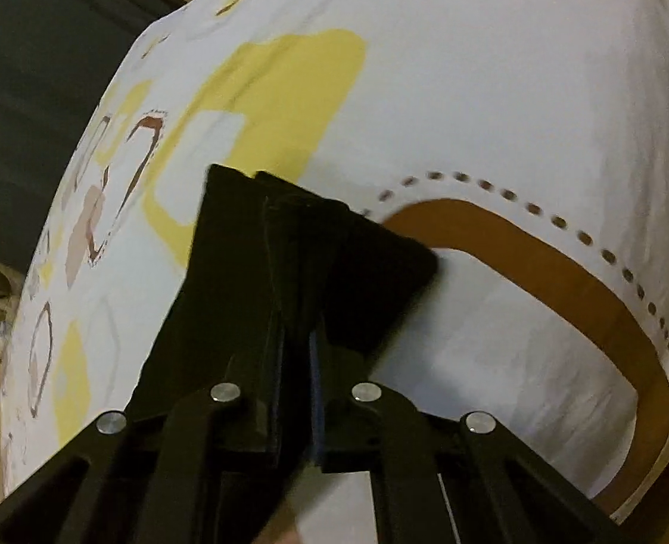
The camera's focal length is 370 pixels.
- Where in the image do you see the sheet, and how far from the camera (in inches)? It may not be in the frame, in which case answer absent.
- (506,82), 4.9 in
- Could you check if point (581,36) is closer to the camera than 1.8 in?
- No.
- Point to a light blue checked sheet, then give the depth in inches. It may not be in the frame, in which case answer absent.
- absent
